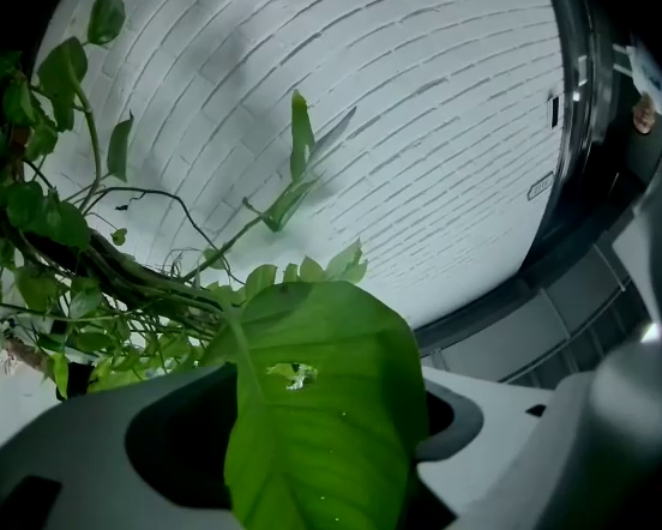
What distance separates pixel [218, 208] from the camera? about 52.4 cm
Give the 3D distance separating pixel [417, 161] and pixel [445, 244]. about 56.0 cm
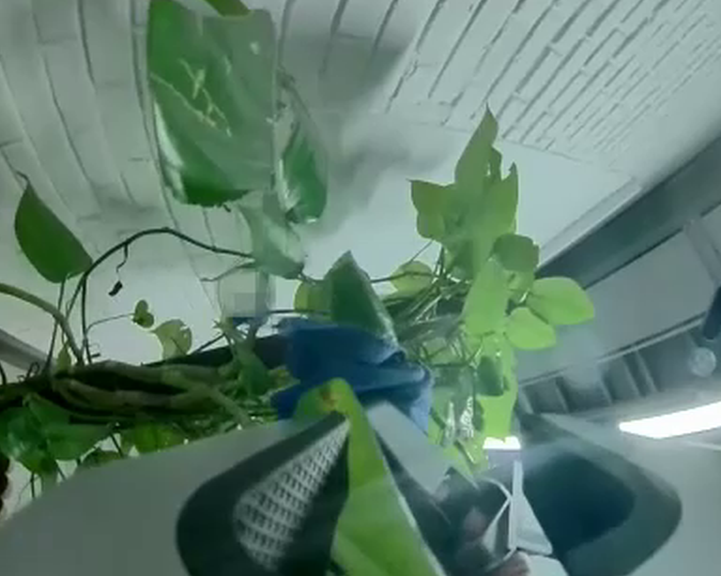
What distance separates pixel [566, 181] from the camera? about 87.4 cm
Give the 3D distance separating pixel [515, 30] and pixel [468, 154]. about 24.9 cm
